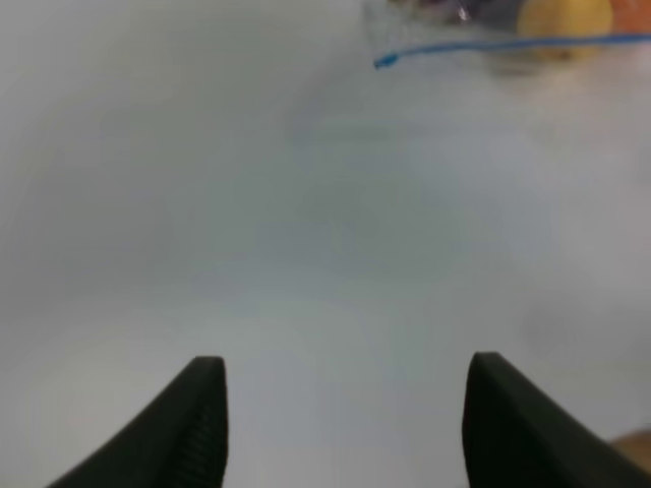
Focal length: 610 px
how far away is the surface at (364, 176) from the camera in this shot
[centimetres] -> approximately 45.0 centimetres
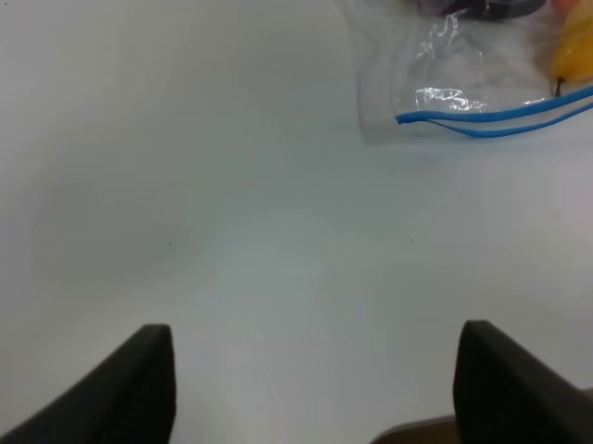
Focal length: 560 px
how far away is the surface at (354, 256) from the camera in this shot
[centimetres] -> approximately 41.2 centimetres
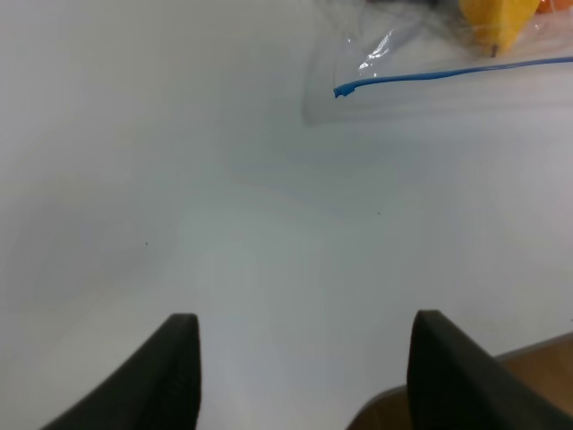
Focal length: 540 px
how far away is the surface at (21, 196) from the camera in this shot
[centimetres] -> approximately 43.1 centimetres
